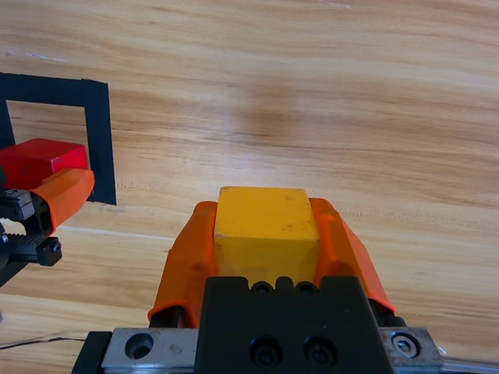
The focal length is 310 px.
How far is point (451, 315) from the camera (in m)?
0.30
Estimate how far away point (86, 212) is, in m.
0.27
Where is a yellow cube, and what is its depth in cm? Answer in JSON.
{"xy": [266, 229], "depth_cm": 11.9}
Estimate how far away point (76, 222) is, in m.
0.28
